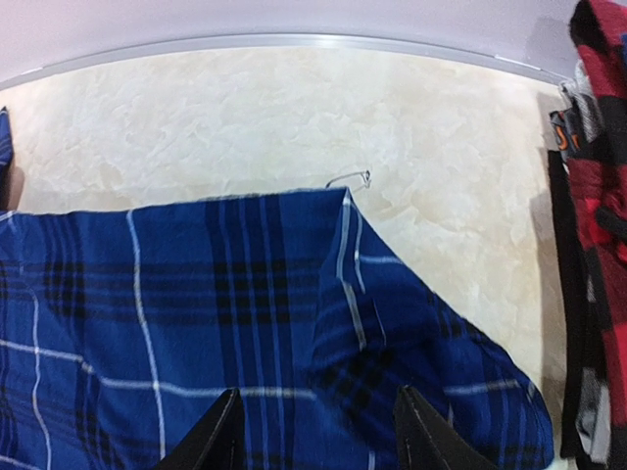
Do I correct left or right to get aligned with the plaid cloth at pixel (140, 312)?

I'm going with left.

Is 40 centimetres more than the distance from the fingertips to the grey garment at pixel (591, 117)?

yes

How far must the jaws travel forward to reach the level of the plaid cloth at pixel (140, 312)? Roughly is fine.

7 centimetres from the fingertips.

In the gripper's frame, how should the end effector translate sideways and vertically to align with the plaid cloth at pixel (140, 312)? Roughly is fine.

Move the gripper 10 centimetres to the left and 2 centimetres down.

